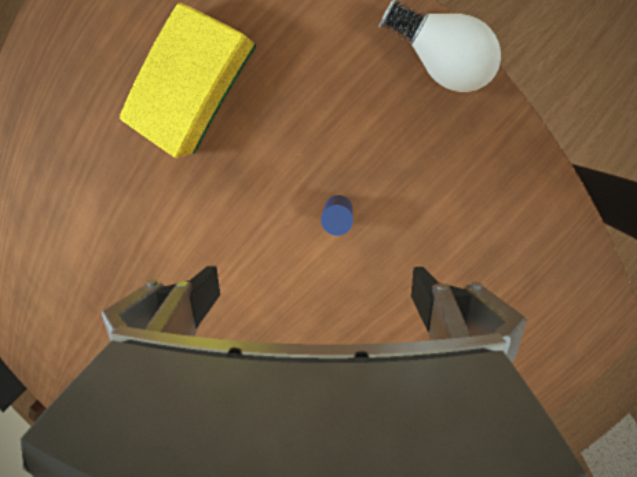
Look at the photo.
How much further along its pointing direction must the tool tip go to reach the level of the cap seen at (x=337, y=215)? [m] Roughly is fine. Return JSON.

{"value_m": 0.08}

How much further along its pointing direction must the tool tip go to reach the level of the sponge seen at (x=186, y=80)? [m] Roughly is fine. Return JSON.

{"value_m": 0.08}

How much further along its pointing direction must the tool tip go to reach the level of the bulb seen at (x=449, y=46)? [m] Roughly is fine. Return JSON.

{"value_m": 0.06}

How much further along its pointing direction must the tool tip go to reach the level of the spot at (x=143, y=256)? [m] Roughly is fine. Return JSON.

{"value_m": 0.13}

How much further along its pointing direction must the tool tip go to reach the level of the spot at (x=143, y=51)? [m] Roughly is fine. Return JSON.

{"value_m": 0.12}

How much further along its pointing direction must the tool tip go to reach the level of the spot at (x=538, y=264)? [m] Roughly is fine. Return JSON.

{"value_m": 0.11}

